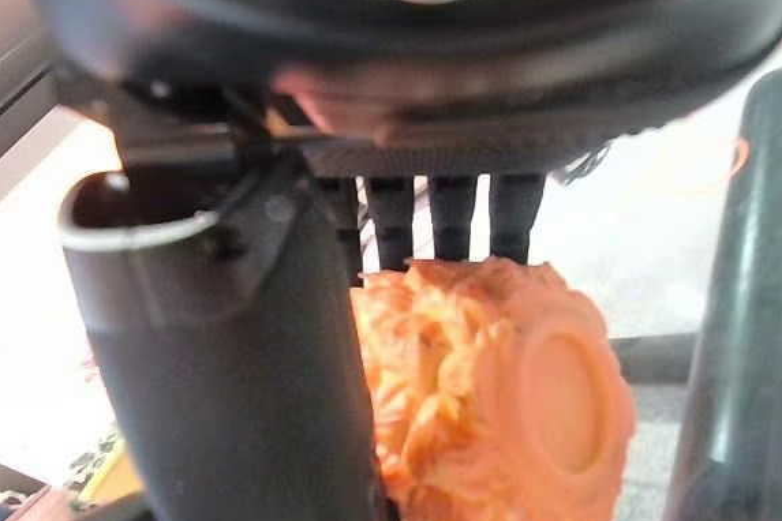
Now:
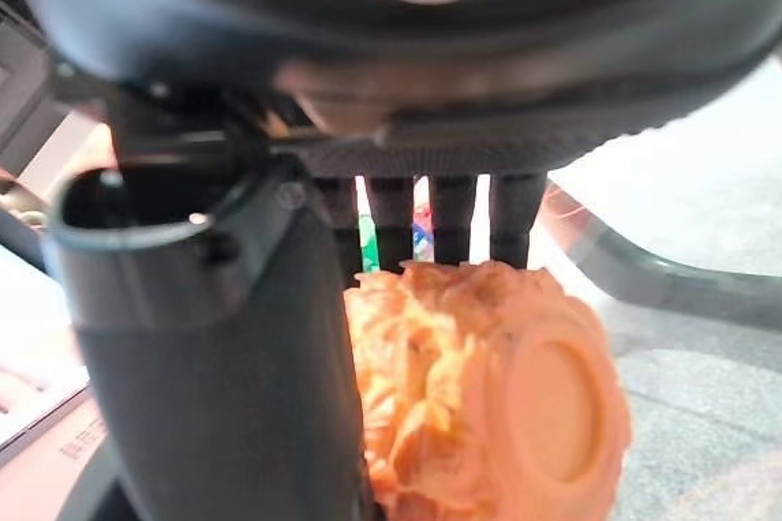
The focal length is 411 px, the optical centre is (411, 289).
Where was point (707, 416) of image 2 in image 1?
hidden
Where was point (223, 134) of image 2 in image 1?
on the gripper
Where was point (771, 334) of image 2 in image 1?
hidden
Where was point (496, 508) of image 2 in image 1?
moved
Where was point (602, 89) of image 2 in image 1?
on the gripper
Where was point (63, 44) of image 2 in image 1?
on the gripper
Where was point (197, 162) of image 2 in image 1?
on the gripper
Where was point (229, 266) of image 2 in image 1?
on the gripper
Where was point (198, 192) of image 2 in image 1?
on the gripper
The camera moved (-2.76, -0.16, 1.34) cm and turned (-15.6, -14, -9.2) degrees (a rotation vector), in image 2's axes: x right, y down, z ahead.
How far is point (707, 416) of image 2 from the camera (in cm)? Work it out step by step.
Match in image 1: hidden, so can't triangulate
Depth by eye ≈ 47.8 cm
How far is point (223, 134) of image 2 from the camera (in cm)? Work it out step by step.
Match in image 1: it moves with the camera, so can't triangulate
Depth by eye ≈ 4.9 cm
